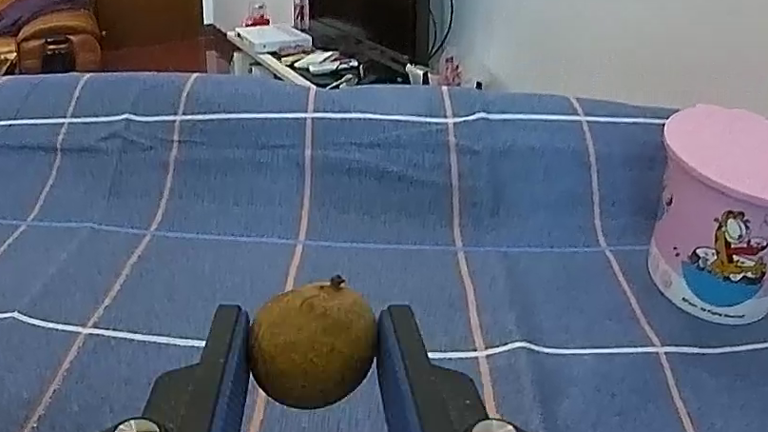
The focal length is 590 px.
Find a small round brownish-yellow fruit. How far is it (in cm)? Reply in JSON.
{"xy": [314, 333], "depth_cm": 10.9}
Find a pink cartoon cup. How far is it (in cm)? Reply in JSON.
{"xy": [747, 187], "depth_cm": 20.8}
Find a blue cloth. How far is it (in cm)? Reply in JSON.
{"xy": [92, 213], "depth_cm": 35.1}
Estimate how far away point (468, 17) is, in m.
1.561
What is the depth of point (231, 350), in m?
0.102
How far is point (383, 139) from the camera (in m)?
0.356
